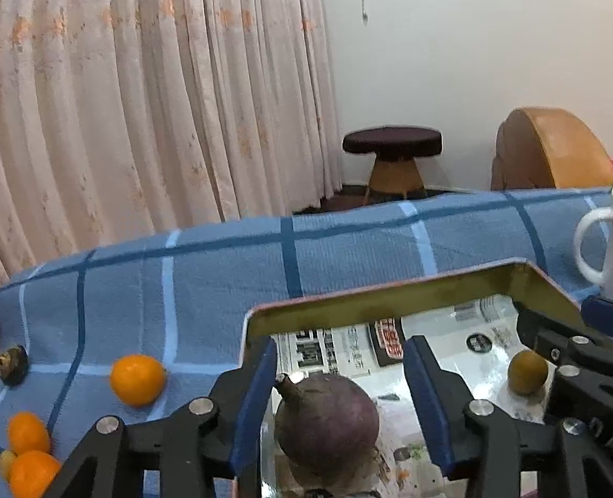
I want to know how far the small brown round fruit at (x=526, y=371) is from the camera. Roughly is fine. 148 mm
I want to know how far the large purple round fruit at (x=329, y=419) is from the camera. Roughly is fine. 125 mm
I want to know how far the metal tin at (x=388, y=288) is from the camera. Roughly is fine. 208 mm
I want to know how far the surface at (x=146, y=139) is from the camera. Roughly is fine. 1097 mm
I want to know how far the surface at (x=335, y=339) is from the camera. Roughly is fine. 218 mm
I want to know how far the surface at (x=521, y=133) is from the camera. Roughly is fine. 1132 mm
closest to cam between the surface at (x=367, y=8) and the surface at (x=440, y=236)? the surface at (x=440, y=236)
